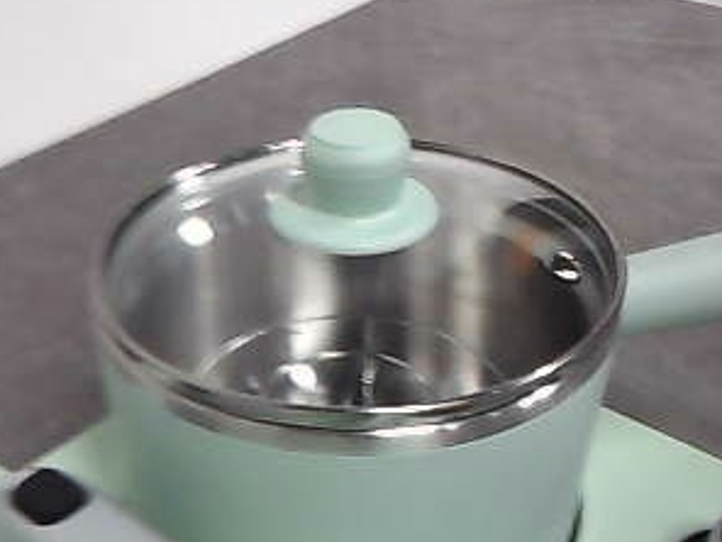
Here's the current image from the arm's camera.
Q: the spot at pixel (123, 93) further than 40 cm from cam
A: yep
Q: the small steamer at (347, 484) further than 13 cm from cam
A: yep
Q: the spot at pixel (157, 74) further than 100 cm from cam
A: nope
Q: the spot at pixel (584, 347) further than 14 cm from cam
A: yep
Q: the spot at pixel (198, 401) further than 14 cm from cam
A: yep
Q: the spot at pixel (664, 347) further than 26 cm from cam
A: yep
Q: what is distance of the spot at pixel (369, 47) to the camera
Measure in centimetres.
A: approx. 87.9 cm
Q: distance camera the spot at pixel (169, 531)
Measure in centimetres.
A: approx. 31.6 cm
